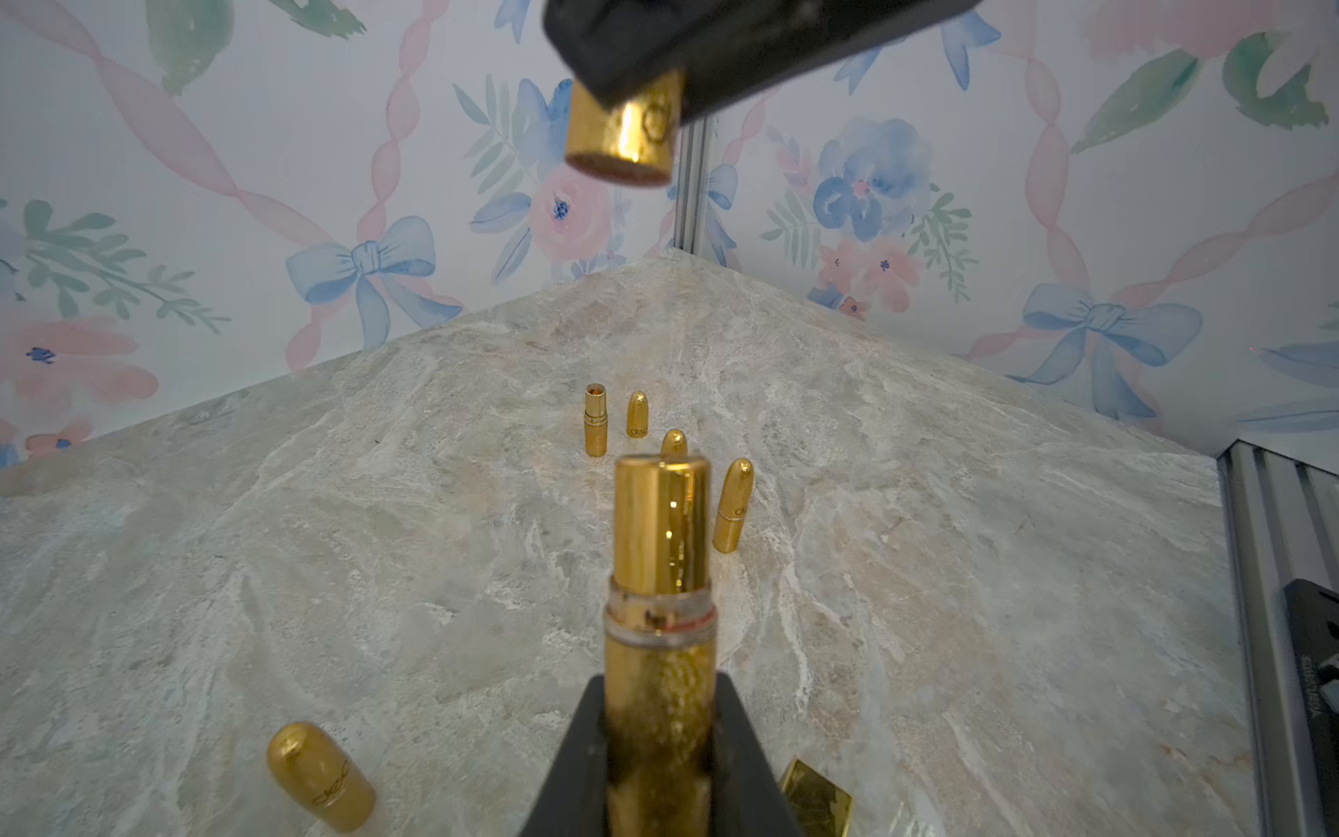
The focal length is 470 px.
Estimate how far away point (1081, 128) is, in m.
0.46
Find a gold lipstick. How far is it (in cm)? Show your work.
Position in the image: (662, 612)
Edges: (605, 645), (715, 645)
Size in the image = 715 - 605 = 110 px
Actual size: about 1.7 cm
Depth = focal length * actual size / size in the image = 470 * 1.7 / 110 = 7.3 cm
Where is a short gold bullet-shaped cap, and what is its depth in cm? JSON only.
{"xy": [736, 489], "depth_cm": 30.0}
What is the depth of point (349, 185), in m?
0.45
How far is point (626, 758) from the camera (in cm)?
7.1
